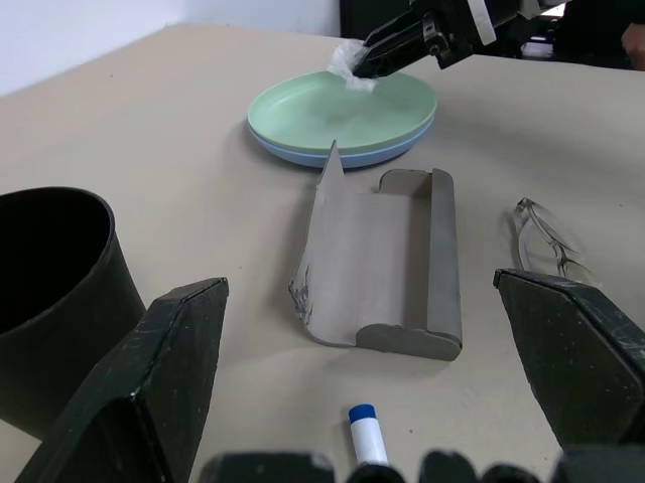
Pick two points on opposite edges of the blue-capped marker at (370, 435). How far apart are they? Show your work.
Real span ~ 1.3 cm
Edges: (353, 439), (380, 433)
Span in the image = sqrt((380 - 353)**2 + (439 - 433)**2) = 28 px
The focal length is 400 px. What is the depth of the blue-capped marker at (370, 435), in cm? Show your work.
Distance from the camera = focal length * real span / span in the image = 400 * 1.3 / 28 = 18.6 cm
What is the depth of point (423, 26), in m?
0.306
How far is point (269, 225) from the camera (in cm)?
32.3
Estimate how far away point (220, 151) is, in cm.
40.9
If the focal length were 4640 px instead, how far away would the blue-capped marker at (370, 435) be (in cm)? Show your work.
Distance from the camera = focal length * real span / span in the image = 4640 * 1.3 / 28 = 215.4 cm
